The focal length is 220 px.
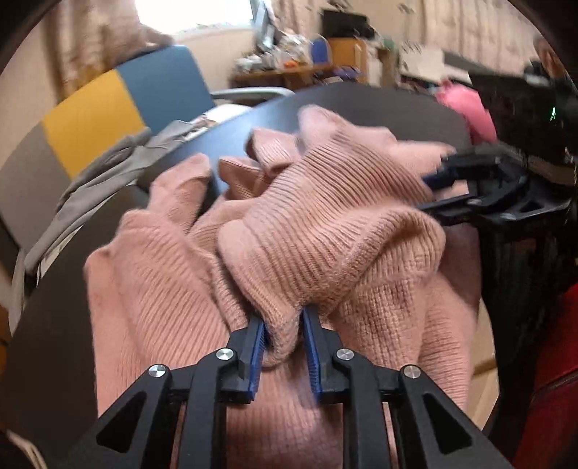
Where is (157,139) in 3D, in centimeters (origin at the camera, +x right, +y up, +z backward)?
(-52.0, 39.1, -72.2)

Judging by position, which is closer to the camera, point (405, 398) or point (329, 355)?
point (405, 398)

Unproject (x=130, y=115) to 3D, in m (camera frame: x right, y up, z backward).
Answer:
(-0.661, 0.524, -0.667)

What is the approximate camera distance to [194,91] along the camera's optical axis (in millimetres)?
854

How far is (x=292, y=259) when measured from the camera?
10.7cm

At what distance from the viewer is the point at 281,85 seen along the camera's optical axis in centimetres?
115.1

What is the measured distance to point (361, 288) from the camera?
0.360 ft

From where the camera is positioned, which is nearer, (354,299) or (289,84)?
(354,299)

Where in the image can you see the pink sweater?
[325,231]

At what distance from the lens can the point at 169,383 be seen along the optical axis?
56 mm

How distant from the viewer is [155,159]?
25.21 inches

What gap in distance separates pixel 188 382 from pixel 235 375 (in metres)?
0.017

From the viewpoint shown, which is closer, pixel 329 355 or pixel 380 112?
pixel 329 355

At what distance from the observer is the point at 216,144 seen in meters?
0.450

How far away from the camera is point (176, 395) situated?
0.182 feet

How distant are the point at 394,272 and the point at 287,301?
0.057 metres

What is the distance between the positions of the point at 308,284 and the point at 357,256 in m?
0.028

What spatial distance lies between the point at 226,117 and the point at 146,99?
1.299ft
